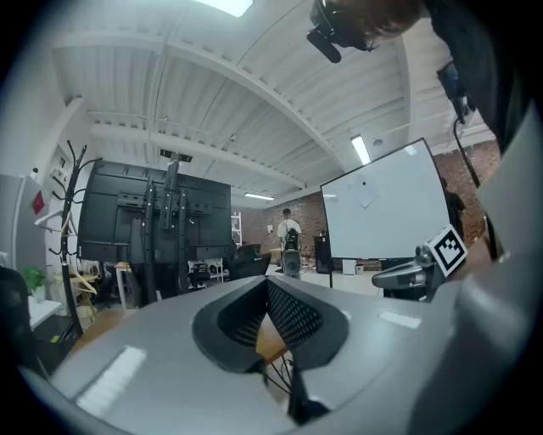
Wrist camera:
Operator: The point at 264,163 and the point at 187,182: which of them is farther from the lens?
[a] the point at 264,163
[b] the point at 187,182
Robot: [a] the point at 264,163
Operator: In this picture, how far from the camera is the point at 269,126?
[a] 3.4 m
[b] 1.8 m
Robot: [b] 1.8 m
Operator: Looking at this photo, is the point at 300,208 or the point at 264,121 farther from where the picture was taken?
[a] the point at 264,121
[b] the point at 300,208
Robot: [b] the point at 300,208
